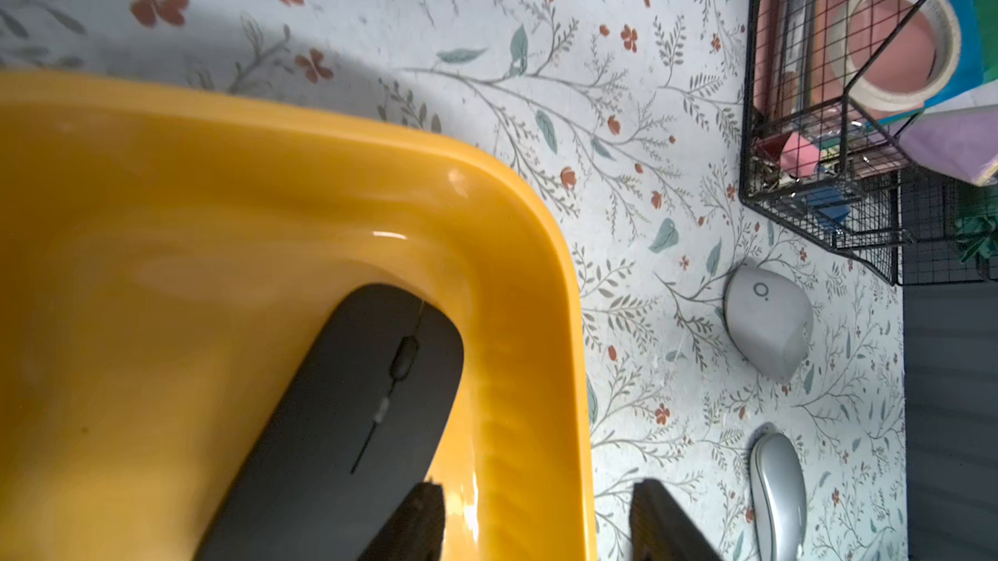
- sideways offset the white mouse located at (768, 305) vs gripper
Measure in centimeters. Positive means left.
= -17.9
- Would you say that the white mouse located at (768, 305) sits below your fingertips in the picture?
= no
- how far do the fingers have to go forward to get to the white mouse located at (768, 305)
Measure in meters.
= 0.185
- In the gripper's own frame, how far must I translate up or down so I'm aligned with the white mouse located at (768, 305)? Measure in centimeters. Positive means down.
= 5.1
